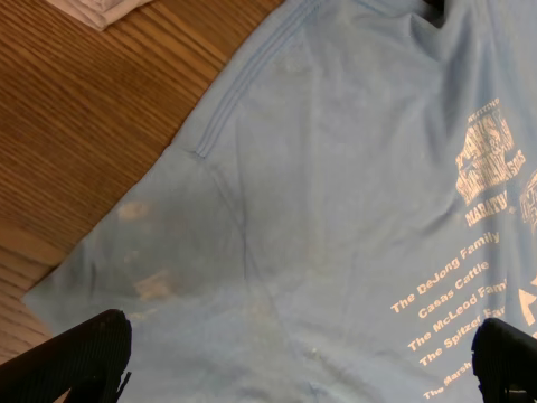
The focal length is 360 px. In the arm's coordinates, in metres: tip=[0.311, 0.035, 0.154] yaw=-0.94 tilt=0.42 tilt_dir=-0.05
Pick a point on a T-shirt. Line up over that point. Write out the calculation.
T-shirt: pixel (398, 190)
Spot straight below the gripper: (239, 221)
Gap right in the picture ≈ 0.119 m
Gap up in the picture ≈ 0.019 m
Picture right, in the arm's axes = (cos(yaw), sin(yaw)) = (cos(-0.94), sin(-0.94)) = (0.590, -0.808)
Picture up, in the arm's axes = (-sin(yaw), cos(yaw)) = (0.808, 0.590)
Move = gap right × picture right + gap up × picture up = 0.119 × (0.590, -0.808) + 0.019 × (0.808, 0.590) = (0.086, -0.085) m
Goal = tip + move = (0.311, 0.035) + (0.086, -0.085) = (0.397, -0.050) m
Length of the move = √(0.086² + (-0.085)²) = 0.121 m
Lined up to begin with (within 0.02 m)? 0.121 ≥ 0.02, so no
